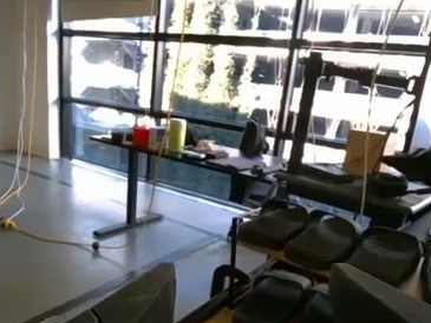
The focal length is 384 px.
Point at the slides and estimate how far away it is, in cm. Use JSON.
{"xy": [358, 253], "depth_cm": 58.5}
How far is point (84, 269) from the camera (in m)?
2.548
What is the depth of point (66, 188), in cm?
414.2
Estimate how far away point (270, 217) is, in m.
0.695
